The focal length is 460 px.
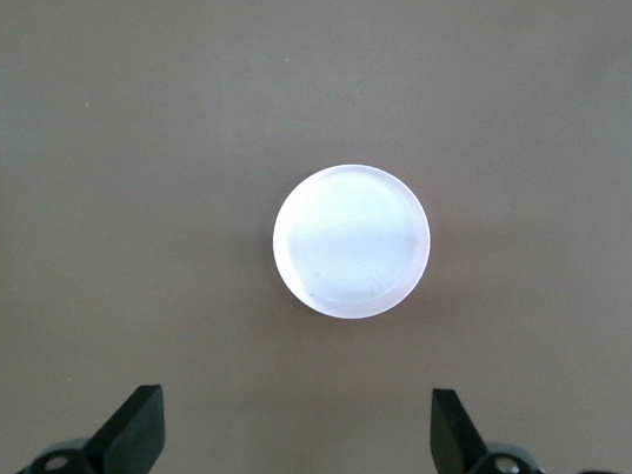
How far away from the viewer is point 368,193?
1.751 feet

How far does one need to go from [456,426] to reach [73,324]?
57.9cm

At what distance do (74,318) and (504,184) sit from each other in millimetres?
555

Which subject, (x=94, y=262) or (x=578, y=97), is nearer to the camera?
(x=578, y=97)

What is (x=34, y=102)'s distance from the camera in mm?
540

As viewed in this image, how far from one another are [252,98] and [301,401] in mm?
382

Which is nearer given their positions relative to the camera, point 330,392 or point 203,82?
point 203,82

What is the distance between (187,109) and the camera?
53.4cm

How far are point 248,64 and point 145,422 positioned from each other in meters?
0.461

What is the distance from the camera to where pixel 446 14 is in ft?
1.653

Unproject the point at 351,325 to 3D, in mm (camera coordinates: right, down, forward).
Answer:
(44, 110, 568)

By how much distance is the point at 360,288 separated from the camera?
554mm

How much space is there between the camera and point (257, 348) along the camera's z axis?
57.9 cm

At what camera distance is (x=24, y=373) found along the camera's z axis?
1.960ft

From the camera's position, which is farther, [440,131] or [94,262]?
[94,262]

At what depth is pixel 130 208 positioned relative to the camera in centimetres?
55.6

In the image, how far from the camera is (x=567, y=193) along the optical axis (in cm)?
53.0

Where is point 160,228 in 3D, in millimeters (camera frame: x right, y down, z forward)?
(-188, -10, 558)

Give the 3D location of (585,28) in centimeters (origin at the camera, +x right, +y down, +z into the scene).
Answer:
(30.5, -23.6, 49.9)

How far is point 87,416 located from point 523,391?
566mm

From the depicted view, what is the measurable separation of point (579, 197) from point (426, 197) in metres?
0.183
